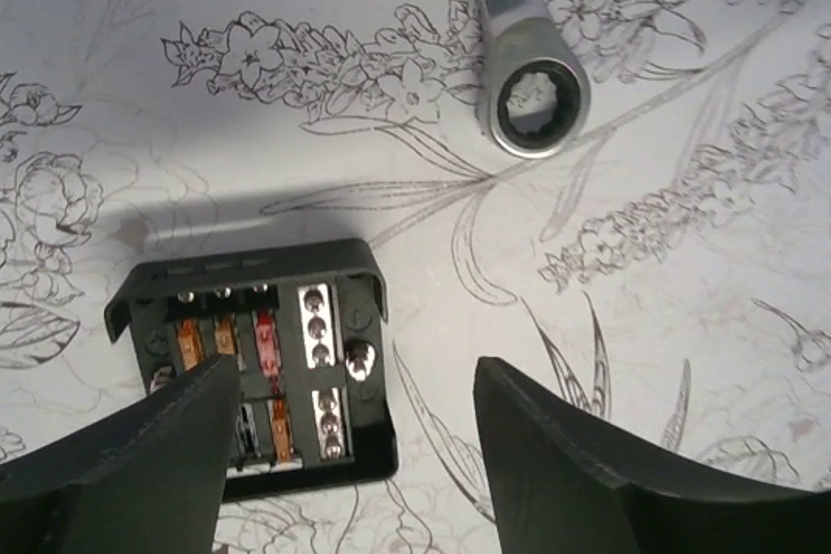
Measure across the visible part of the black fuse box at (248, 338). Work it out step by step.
True size ~ 8.8 cm
Opposite edges: (239, 253), (267, 494)
Size in the image = sqrt((267 - 239)**2 + (494 - 253)**2) = 243 px
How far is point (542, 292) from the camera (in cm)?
24.0
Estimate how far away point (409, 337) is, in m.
0.240
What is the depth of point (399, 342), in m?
0.240
